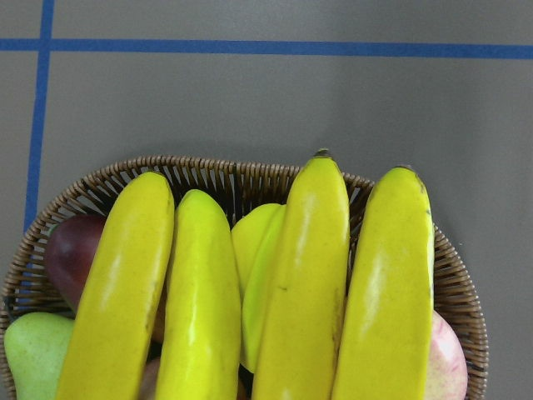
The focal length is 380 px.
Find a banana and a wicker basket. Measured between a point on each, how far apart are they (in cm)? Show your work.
Banana: pixel (384, 353), depth ≈ 16.9 cm
Wicker basket: pixel (241, 187), depth ≈ 26.0 cm
Offset in the image plane ≈ 10.2 cm
Depth offset = 26.0 − 16.9 = 9.1 cm
Distance = √(offset in the image plane² + depth offset²) = √(10.2² + 9.1²) = 13.7 cm
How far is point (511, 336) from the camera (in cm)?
27.2
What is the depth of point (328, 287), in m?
0.184
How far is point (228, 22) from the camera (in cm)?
29.5
